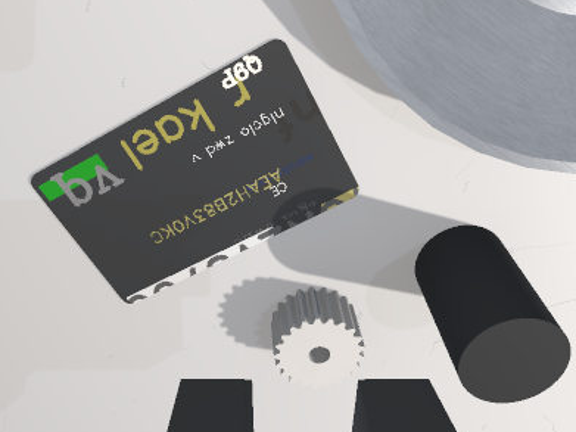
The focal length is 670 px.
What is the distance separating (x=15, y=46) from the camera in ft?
0.585

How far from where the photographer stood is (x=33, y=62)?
18.1 cm

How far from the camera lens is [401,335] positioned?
236 mm

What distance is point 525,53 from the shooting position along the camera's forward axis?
7.15 inches

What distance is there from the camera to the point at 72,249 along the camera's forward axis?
0.687 ft

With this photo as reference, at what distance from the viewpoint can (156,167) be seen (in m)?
0.197

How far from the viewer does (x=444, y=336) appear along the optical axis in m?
0.192

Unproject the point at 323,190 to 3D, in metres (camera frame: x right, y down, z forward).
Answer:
(0.011, -0.007, 0.206)

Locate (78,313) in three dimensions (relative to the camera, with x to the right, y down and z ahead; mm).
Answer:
(-71, 33, 221)

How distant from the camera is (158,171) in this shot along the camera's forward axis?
198 millimetres
